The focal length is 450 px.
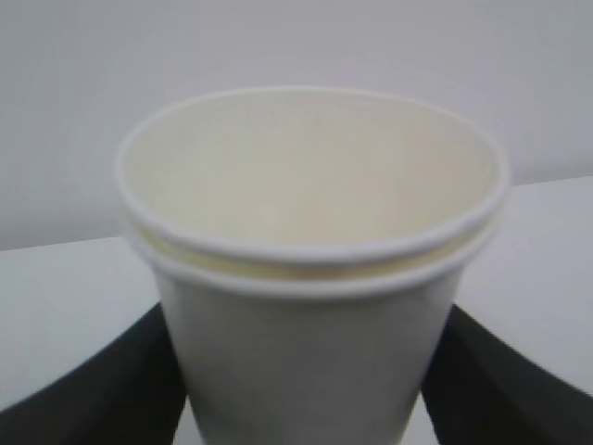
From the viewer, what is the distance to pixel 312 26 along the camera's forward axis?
10.80 inches

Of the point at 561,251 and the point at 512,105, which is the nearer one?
the point at 561,251

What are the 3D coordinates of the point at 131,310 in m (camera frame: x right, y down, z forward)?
(-0.075, 0.047, 0.209)

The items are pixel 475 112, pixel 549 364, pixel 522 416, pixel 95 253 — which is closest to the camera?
pixel 522 416

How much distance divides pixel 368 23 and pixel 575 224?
0.183 m

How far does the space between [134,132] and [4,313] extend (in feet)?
0.380

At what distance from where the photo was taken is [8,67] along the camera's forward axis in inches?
9.53

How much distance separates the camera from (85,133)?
266mm

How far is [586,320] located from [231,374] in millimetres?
193

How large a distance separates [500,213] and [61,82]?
0.272 metres

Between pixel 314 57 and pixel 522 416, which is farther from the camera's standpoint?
pixel 314 57

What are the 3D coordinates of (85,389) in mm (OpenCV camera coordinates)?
(-33, 29, 72)

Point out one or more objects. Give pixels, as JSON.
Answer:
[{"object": "cup", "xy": [310, 352]}]

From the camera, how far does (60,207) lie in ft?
0.925

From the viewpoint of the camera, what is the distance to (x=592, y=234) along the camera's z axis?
283 millimetres

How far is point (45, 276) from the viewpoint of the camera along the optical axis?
232mm

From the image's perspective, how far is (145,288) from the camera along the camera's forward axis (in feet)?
0.735

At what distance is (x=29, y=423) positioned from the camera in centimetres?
6.4
